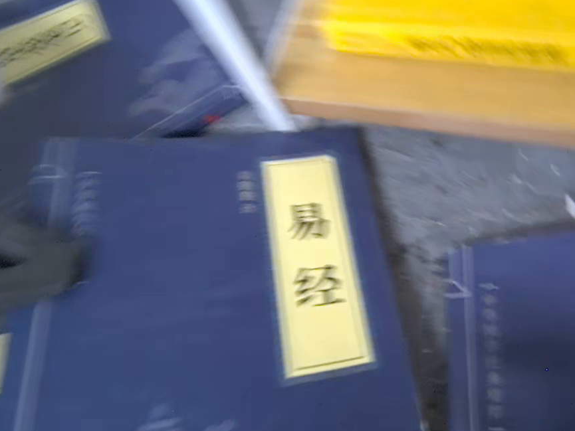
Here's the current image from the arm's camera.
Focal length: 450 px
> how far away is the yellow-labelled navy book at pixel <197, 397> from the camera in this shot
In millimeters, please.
165 millimeters
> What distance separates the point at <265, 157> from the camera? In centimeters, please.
21.6 centimeters
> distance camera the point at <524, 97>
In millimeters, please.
157 millimeters
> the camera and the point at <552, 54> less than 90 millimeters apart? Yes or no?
No
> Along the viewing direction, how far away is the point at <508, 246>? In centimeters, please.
15.3 centimeters
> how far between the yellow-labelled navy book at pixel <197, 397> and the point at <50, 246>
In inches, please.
2.8 inches
